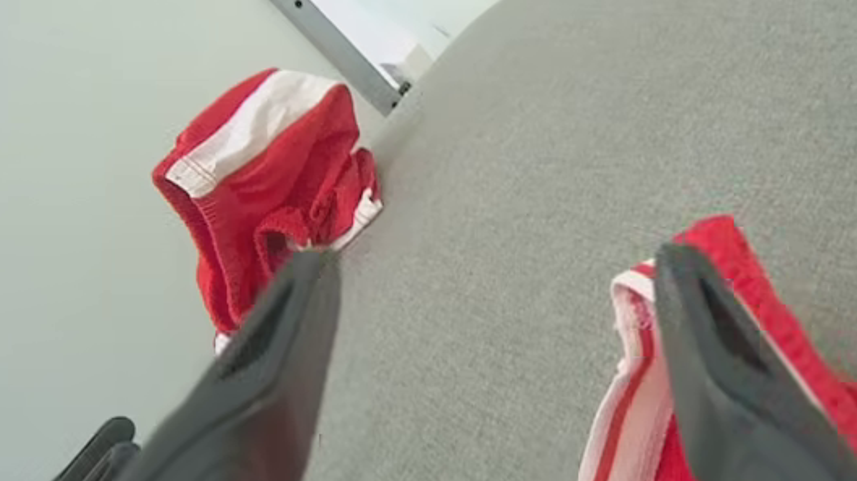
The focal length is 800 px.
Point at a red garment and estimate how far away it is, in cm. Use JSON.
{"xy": [263, 177], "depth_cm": 45.2}
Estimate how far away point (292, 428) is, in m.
0.081
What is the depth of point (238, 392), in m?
0.077
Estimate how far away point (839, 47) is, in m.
0.316
